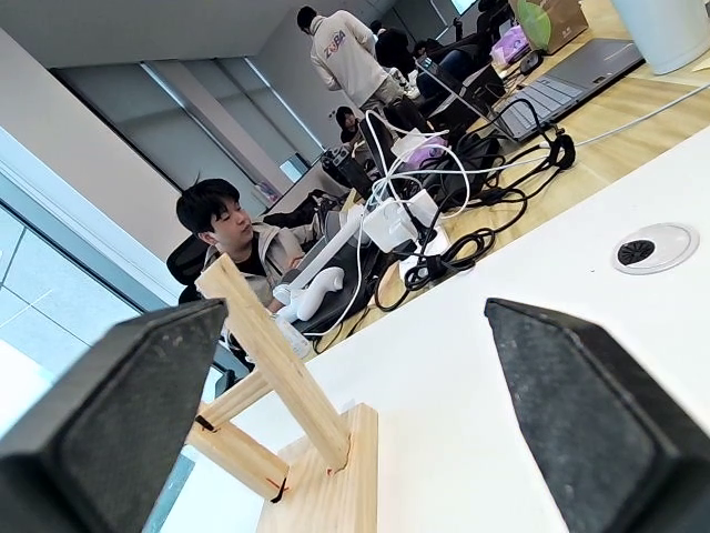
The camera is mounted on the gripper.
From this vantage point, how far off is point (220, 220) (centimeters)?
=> 105.9 centimetres
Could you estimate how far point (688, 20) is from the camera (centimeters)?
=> 40.1 centimetres
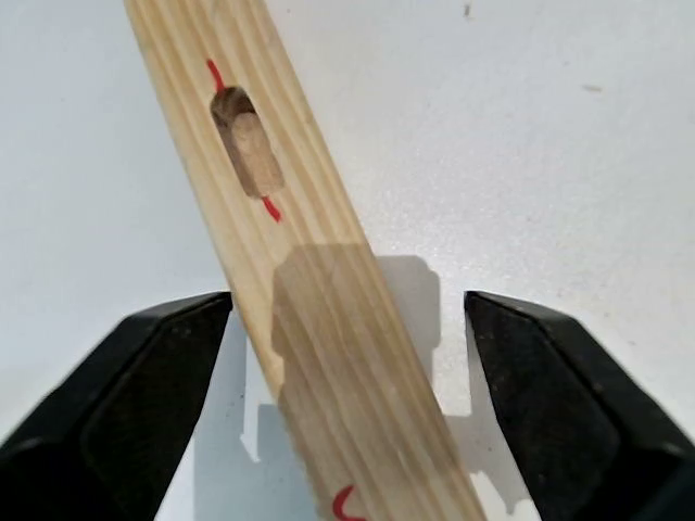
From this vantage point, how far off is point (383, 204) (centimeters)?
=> 11.2 centimetres
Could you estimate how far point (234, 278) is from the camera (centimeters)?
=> 9.0 centimetres
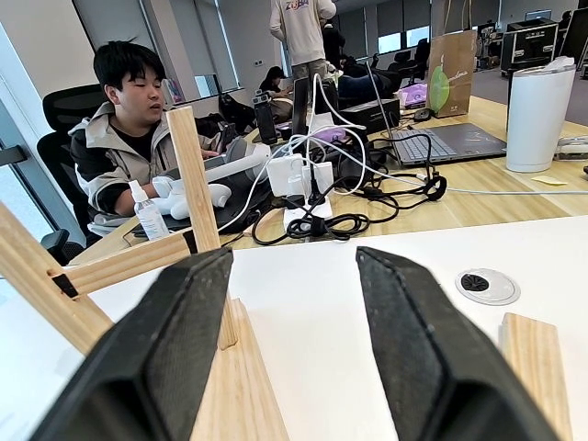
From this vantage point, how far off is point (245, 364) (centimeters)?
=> 24.6 centimetres
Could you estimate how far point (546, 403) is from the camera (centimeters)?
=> 18.3 centimetres
